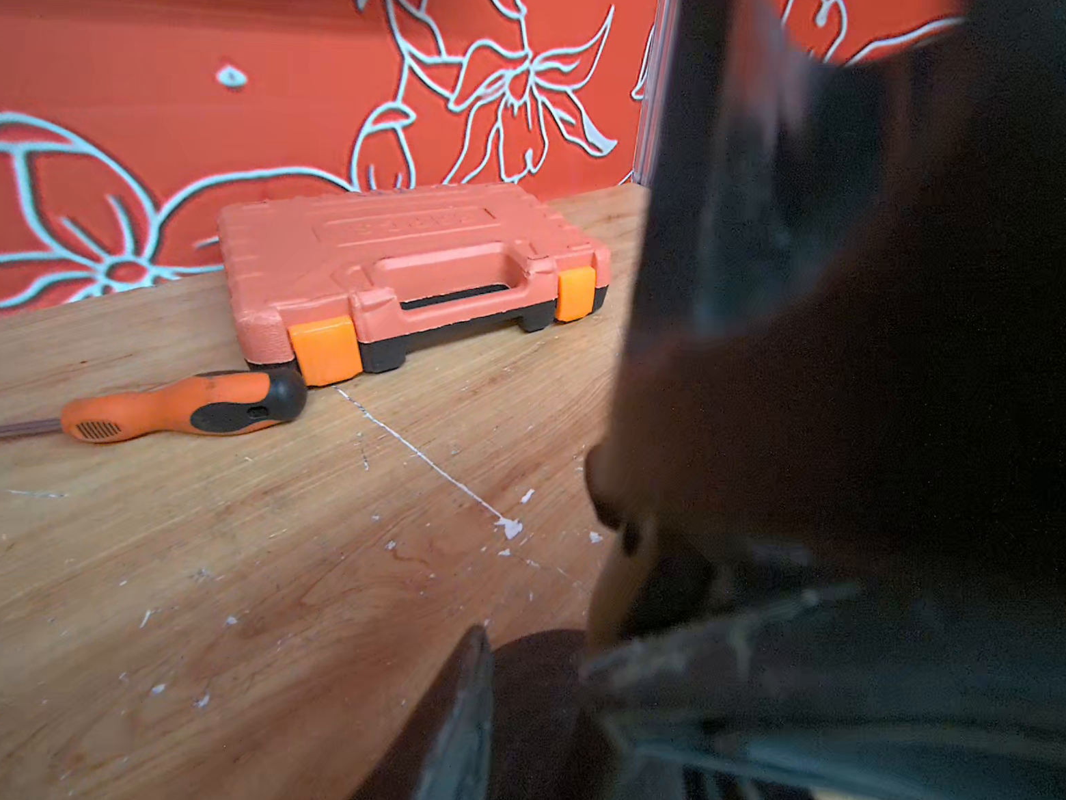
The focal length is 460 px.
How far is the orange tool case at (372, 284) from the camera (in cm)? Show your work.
Physical span ~ 25.9 cm
Opposite edges: (230, 299), (608, 261)
Span in the image = sqrt((608 - 230)**2 + (299 - 261)**2) = 380 px
Depth = focal length * physical span / span in the image = 460 * 25.9 / 380 = 31.4 cm
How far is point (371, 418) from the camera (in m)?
0.286
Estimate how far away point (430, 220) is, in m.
0.385
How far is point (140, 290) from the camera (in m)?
0.364
